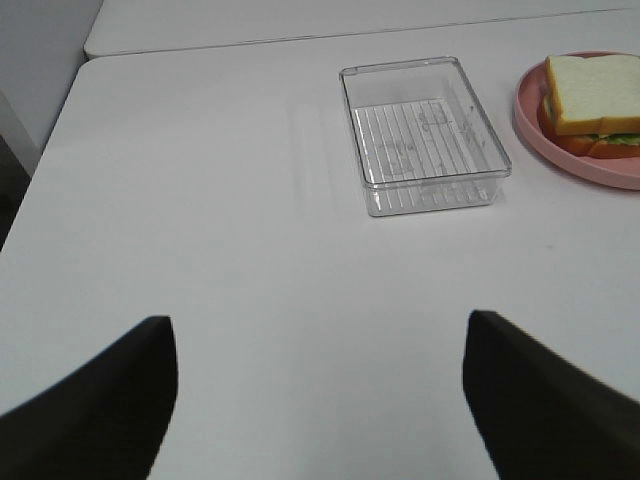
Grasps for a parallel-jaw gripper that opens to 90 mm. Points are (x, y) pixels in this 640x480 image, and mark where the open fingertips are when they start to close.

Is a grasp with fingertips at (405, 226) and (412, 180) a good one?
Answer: Yes

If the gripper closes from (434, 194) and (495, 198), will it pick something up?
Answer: No

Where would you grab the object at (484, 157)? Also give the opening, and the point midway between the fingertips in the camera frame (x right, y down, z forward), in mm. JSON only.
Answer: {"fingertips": [[451, 136], [497, 127]], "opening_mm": 50, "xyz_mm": [162, -90, 514]}

